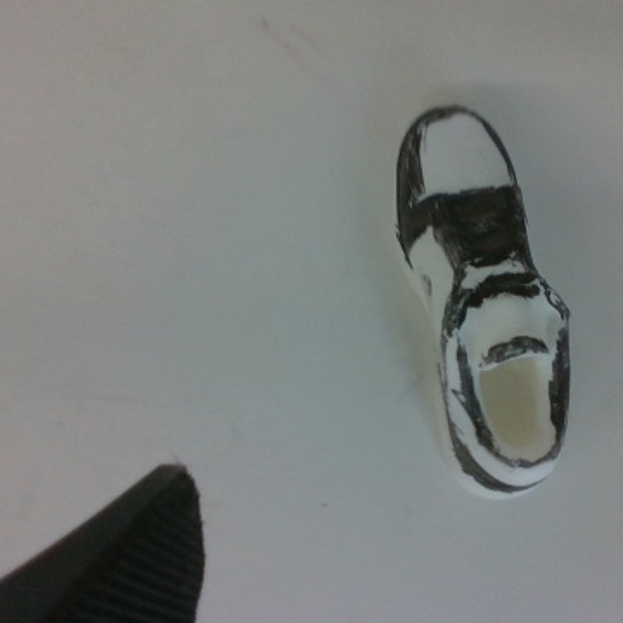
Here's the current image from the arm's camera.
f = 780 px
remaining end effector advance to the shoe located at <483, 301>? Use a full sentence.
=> Only counting the approach direction, the shoe located at <483, 301> is forward of the fingertip plane by 163 millimeters.
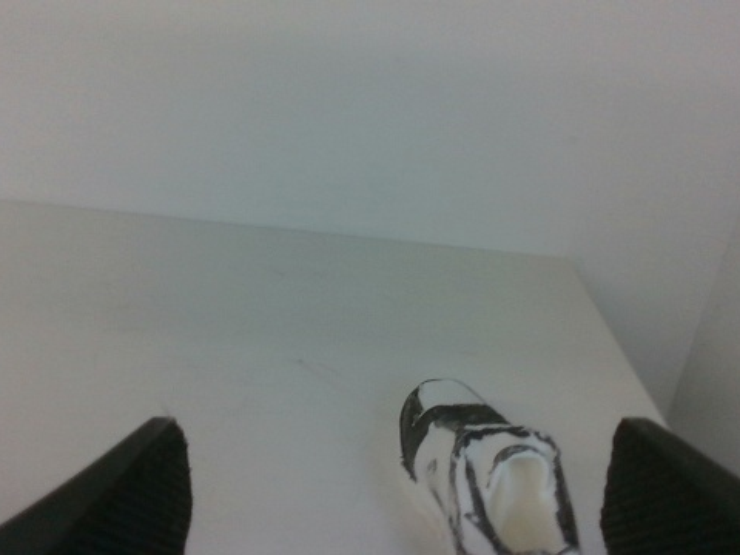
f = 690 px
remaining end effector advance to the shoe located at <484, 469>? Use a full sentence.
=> Only counting the approach direction, the shoe located at <484, 469> is forward of the fingertip plane by 130 millimeters.
